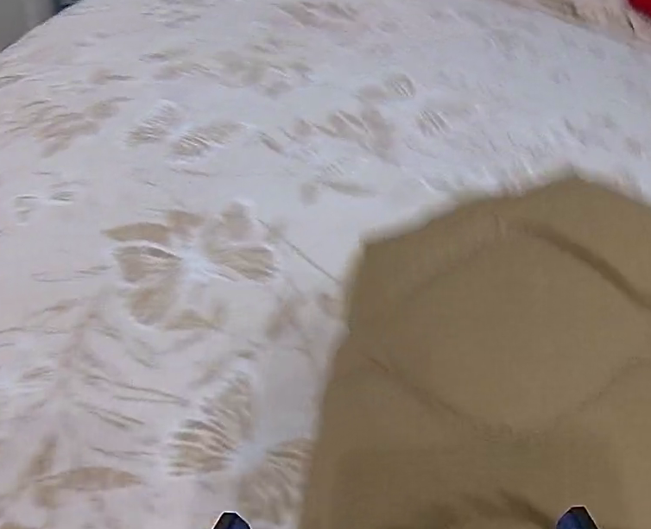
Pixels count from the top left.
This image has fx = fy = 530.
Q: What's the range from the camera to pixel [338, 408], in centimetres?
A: 20 centimetres
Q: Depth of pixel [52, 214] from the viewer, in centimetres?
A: 41 centimetres
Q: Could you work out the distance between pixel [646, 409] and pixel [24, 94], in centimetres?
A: 70 centimetres
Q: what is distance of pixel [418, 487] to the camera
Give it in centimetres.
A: 16 centimetres
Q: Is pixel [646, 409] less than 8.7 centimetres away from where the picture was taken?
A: no
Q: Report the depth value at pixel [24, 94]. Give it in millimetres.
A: 575 millimetres
